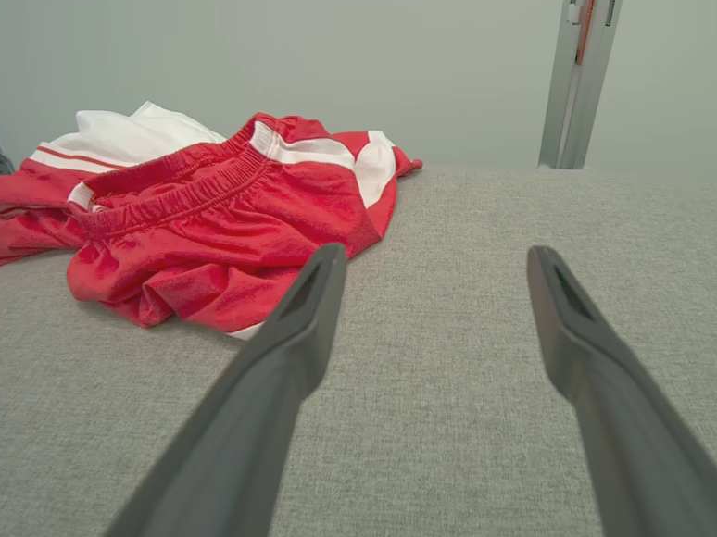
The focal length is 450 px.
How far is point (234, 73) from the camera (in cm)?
72.0
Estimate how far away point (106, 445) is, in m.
0.199
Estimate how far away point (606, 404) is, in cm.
6.9
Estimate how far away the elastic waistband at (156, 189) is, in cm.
28.5
